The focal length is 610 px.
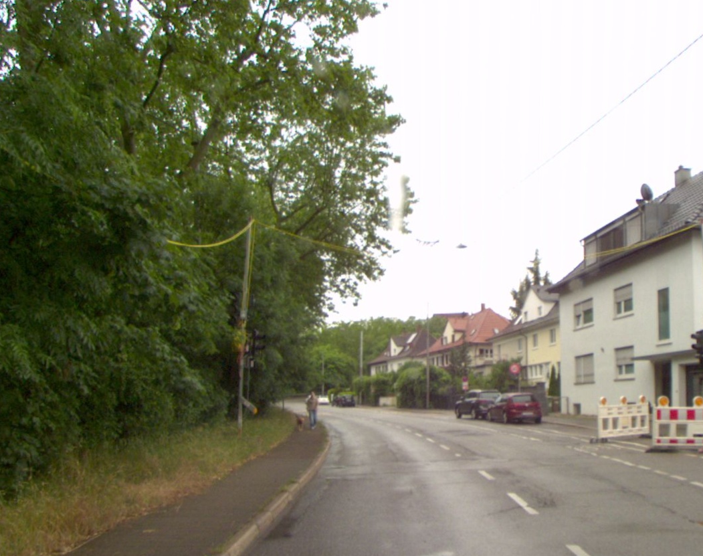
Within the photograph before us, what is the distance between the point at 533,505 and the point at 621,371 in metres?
22.5

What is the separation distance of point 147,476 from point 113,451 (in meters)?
0.93

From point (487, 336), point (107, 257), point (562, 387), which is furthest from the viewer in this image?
point (487, 336)

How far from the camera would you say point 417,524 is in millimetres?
7243

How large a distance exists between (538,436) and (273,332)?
9510mm

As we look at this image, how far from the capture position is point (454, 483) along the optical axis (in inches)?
408

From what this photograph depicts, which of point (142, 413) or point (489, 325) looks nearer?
point (142, 413)

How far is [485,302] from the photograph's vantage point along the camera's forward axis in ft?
253

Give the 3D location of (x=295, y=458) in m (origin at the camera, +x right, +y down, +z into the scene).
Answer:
(-1.28, 4.27, 14.20)

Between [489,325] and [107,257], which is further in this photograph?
[489,325]

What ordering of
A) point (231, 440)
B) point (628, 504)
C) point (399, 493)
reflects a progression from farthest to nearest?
point (231, 440) > point (399, 493) > point (628, 504)

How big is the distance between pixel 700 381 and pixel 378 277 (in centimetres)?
1449

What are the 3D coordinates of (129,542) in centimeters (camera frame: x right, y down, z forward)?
(-236, 284, 649)

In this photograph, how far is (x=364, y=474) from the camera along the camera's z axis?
12121 mm

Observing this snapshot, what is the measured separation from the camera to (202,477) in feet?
32.4

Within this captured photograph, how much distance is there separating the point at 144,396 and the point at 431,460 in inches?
264

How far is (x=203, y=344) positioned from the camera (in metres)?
12.9

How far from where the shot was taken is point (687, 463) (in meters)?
11.7

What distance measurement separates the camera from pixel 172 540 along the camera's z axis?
646 cm

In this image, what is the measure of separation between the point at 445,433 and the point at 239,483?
540 inches

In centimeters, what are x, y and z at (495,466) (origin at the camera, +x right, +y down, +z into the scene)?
(316, 407, 1252)

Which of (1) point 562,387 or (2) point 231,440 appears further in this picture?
(1) point 562,387

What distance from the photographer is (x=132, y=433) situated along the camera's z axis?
11341 mm
